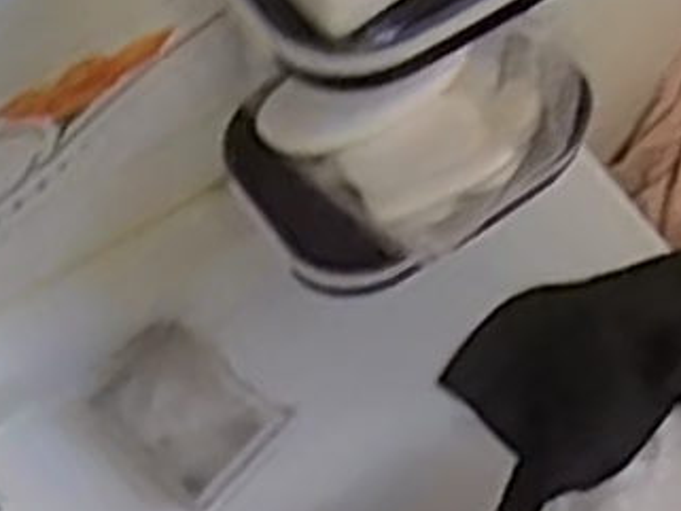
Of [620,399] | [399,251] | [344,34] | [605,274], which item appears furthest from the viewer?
[605,274]

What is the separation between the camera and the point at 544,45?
553 mm

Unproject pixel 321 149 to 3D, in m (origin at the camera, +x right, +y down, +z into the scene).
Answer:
(-0.007, -0.037, 0.530)

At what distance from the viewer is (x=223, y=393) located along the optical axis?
613 millimetres

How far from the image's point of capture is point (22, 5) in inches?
20.32

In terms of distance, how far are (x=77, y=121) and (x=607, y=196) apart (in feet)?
0.809

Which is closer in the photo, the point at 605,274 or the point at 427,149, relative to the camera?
the point at 427,149

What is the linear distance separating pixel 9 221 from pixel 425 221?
0.159 m

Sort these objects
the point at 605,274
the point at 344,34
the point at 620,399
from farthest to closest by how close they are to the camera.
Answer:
the point at 605,274 → the point at 620,399 → the point at 344,34

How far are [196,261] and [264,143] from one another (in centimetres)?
11.2

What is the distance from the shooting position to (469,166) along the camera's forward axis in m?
0.531

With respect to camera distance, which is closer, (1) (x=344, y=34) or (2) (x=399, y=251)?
(1) (x=344, y=34)

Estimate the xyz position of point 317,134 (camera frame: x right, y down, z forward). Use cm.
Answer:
(-0.8, -4.3, 52.9)

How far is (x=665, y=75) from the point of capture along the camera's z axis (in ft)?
2.768

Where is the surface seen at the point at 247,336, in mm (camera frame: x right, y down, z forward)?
(-39, 34, 637)

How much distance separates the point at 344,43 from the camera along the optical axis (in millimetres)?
407

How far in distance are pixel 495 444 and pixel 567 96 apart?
14.7cm

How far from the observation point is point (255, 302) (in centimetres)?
63.5

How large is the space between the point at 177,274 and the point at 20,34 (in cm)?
14.8

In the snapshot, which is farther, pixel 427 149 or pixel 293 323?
pixel 293 323

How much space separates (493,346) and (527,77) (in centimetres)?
12.8

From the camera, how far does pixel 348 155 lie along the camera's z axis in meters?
0.529

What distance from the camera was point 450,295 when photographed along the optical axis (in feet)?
2.065
